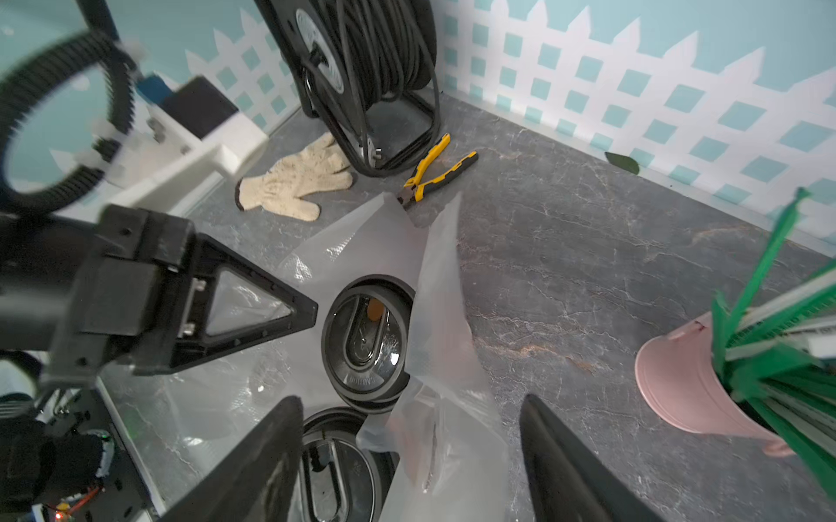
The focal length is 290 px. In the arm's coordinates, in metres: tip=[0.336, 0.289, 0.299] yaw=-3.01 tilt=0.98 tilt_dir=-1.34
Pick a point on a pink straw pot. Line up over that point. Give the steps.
Pink straw pot: pixel (680, 386)
Where the gripper would land: (444, 426)
Error right in the picture ≈ 0.218 m
Error up in the picture ≈ 0.032 m
Picture right, in the arm's axes = (cos(yaw), sin(yaw)) = (cos(-3.01), sin(-3.01)) = (-0.991, -0.131)
Picture up, in the arm's axes = (-sin(yaw), cos(yaw)) = (0.131, -0.991)
Move = error right · picture right + error up · picture up = 0.218 · (-0.991, -0.131) + 0.032 · (0.131, -0.991) = (-0.212, -0.060) m
Target = tip + move = (0.336, 0.289) + (-0.212, -0.060) = (0.124, 0.229) m
Length of the move = √((-0.212)² + (-0.060)²) = 0.220 m
Already lined up (within 0.02 m)? 0.220 ≥ 0.02, so no
